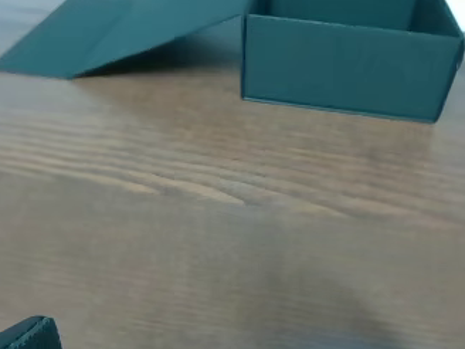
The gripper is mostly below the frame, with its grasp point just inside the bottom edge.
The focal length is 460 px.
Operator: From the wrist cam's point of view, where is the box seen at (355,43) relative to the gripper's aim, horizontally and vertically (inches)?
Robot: 2.8 in right / 0.3 in up.
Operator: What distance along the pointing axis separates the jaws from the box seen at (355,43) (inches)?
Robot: 12.5 in.
